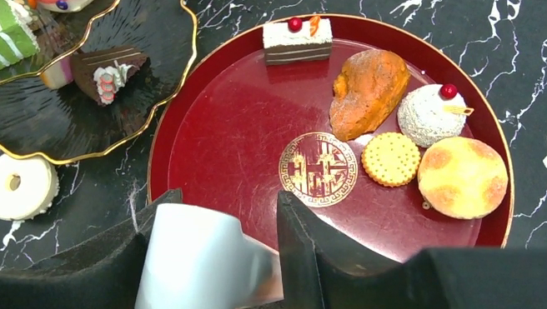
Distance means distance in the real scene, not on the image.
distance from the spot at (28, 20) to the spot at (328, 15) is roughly 25.7 cm
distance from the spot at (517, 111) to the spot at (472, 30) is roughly 9.2 cm
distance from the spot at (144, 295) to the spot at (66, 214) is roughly 30.4 cm
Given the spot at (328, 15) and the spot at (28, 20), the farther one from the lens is the spot at (328, 15).
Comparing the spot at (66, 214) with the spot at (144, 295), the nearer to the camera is the spot at (144, 295).
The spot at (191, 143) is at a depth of 35.1 cm.
